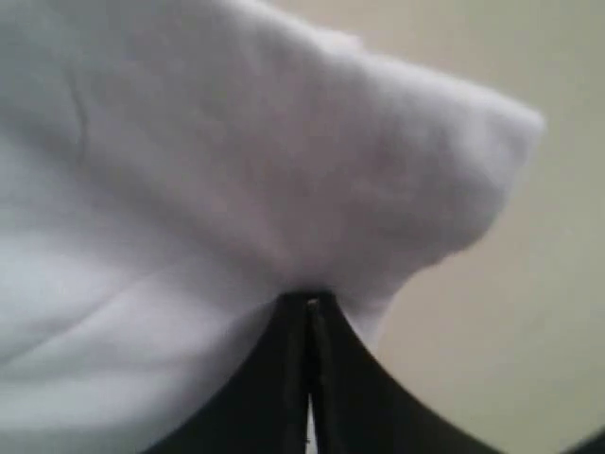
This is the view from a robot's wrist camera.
How far into the scene is point (121, 310), counting from the camera? Roughly 10.6 cm from the viewpoint.
How far into the scene is point (572, 48), counting from the camera? Roughly 10.0 cm from the viewpoint.
How far into the scene is point (21, 285), counting from the camera? Roughly 9.9 cm from the viewpoint.
How far into the scene is point (556, 251), counting from the camera? Roughly 12.6 cm from the viewpoint.
